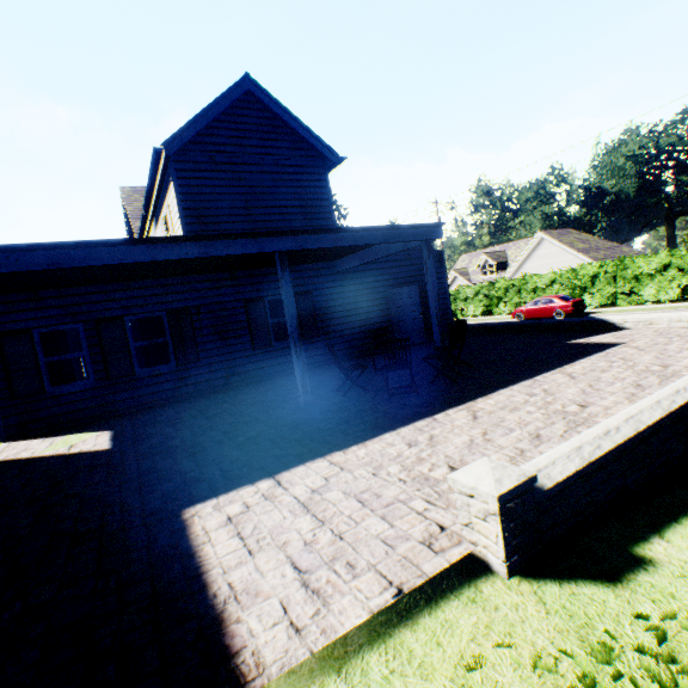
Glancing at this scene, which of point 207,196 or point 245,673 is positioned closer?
point 245,673

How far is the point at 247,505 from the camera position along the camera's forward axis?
4002 millimetres

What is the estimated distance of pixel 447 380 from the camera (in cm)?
808

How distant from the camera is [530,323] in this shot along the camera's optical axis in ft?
43.0

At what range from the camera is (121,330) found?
33.4 feet

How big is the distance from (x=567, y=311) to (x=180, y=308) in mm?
24962

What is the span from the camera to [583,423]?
15.6 feet

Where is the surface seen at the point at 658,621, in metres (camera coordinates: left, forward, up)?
(-1.82, 2.29, -1.60)

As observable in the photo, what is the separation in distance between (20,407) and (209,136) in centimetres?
896

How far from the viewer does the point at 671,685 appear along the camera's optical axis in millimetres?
1870

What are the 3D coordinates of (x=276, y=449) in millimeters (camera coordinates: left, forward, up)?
(982, 5541, -1524)

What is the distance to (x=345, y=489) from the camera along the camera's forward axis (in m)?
4.03

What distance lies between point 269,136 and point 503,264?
42.0m

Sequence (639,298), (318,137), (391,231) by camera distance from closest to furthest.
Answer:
(391,231)
(318,137)
(639,298)

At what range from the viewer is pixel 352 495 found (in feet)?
12.7

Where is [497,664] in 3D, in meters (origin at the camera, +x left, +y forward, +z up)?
(-0.83, 2.12, -1.73)

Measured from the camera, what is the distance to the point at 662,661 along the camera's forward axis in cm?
204

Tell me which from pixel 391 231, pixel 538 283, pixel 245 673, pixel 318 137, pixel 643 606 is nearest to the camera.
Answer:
pixel 245 673

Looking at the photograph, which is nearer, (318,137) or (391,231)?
(391,231)

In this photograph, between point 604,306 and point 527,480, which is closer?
point 527,480

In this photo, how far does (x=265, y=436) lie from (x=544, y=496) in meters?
4.32

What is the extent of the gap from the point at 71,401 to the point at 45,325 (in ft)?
6.62

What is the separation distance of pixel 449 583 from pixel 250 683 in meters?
1.41
